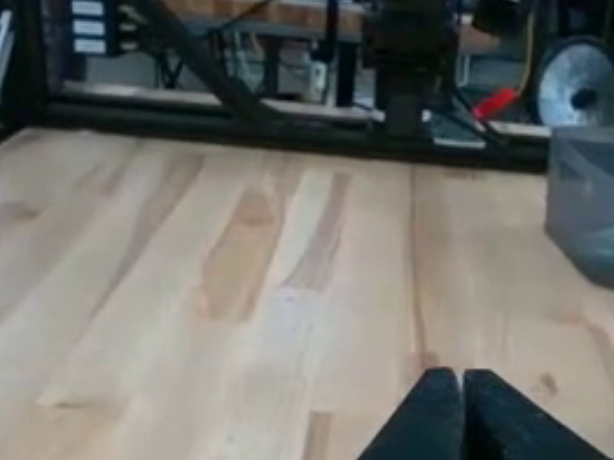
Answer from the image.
dist point (598, 241) to point (269, 407)? Use mm. Answer in JSON. Answer: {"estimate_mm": 272}
what depth is point (507, 141) at
Use mm. Answer in JSON. Answer: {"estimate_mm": 751}
distance camera point (598, 241)
Use mm. Answer in JSON. Answer: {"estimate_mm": 513}
Is it point (563, 367) or point (493, 185) that's farther from the camera? Answer in JSON. Answer: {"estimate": "point (493, 185)"}
please estimate depth for point (5, 272)
Use mm. Answer in JSON. Answer: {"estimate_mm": 500}
